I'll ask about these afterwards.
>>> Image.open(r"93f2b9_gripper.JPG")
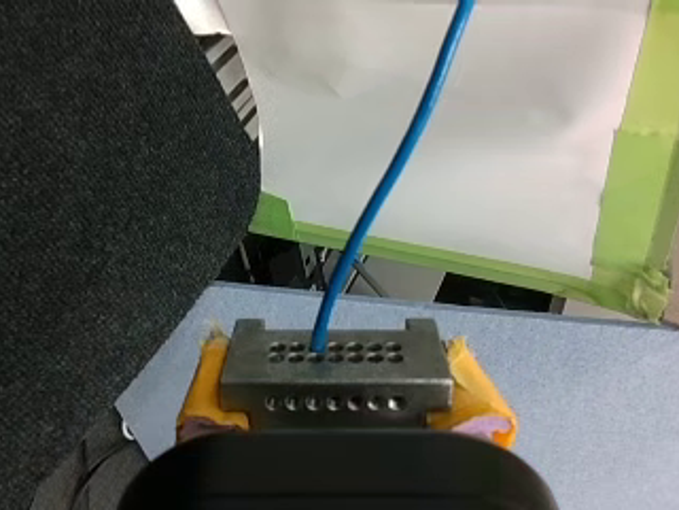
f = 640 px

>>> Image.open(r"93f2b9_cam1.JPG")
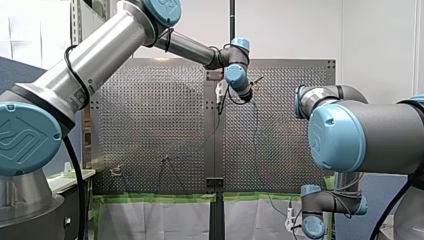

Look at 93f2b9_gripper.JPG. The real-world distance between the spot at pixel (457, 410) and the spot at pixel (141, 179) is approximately 0.365 metres.
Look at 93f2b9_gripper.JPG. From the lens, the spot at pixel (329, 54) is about 0.423 metres away.
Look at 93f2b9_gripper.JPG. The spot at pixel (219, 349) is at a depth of 0.125 metres.
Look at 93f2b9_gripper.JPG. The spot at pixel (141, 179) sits 0.435 metres from the camera.
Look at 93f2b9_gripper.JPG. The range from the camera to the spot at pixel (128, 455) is 0.776 metres.
